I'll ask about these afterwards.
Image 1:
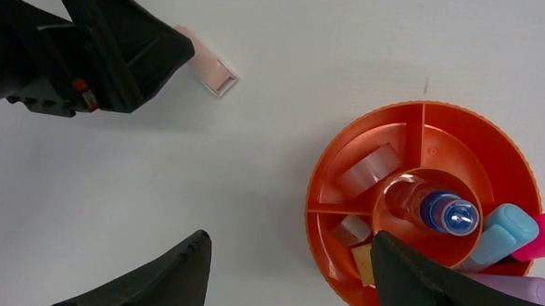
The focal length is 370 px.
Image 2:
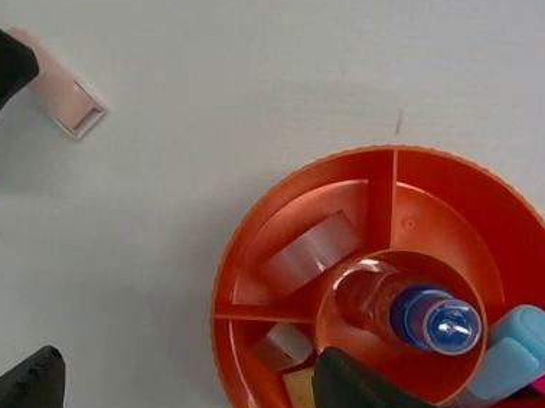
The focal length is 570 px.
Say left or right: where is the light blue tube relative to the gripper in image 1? Right.
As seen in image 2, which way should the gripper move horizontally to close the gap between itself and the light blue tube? Right.
